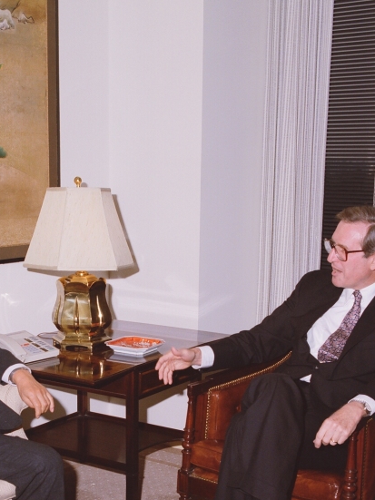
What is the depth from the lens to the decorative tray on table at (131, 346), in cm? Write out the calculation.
Opposite edges: (105, 342), (156, 348)
True span across the line of sight ≈ 22.8 cm
Span in the image = √((156 - 105)² + (348 - 342)²) = 51 px
Focal length ≈ 790 px
Depth = focal length · true span / span in the image = 790 · 22.8 / 51 = 353.2 cm
